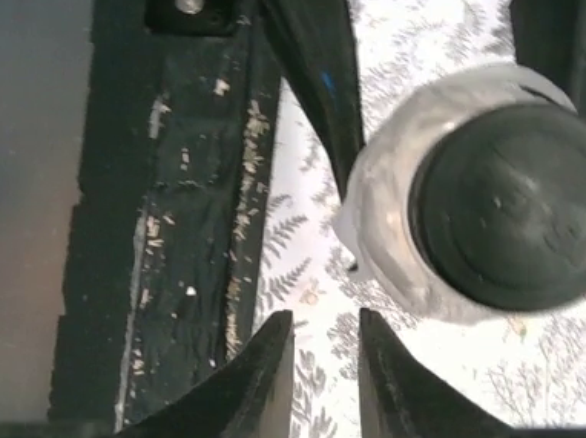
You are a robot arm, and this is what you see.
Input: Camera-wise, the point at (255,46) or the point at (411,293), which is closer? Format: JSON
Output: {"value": "point at (411,293)"}
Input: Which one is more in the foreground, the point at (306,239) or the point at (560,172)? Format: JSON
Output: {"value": "point at (560,172)"}
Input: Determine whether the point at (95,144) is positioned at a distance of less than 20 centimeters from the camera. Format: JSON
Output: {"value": false}
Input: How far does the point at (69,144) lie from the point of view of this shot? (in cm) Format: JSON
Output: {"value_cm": 46.0}
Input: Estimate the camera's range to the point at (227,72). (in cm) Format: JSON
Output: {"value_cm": 45.2}
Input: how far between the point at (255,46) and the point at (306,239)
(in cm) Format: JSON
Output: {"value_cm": 15.1}
